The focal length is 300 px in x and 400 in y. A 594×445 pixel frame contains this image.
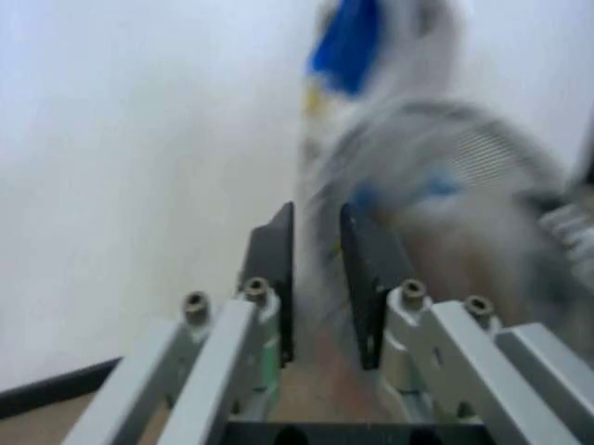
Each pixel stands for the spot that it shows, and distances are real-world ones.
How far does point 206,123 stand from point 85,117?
0.529 feet

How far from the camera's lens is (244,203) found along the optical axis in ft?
1.671

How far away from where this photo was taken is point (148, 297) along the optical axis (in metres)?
0.540

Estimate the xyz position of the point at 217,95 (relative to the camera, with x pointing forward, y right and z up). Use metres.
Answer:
(0.436, -0.114, 0.139)

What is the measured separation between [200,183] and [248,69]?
0.500 ft

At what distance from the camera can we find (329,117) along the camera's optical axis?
0.445 m

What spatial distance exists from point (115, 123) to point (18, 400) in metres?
0.475

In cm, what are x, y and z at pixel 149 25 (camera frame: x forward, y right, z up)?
(38.6, -18.9, 19.2)

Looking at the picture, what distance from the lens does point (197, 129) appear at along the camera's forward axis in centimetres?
44.8

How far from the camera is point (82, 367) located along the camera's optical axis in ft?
1.869

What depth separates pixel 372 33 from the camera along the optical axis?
0.368m

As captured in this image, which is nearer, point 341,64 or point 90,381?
point 341,64

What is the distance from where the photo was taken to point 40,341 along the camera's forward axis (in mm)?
528

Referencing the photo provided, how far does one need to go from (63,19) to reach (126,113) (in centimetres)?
10.2

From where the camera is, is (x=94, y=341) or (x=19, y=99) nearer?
(x=19, y=99)

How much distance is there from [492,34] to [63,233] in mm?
726

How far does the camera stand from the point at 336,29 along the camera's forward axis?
40.5cm

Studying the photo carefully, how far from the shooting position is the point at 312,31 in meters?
0.429

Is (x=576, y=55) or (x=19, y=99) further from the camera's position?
(x=576, y=55)

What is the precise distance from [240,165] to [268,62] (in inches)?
4.94

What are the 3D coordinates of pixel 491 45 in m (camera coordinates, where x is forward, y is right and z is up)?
(0.494, 0.324, 0.220)
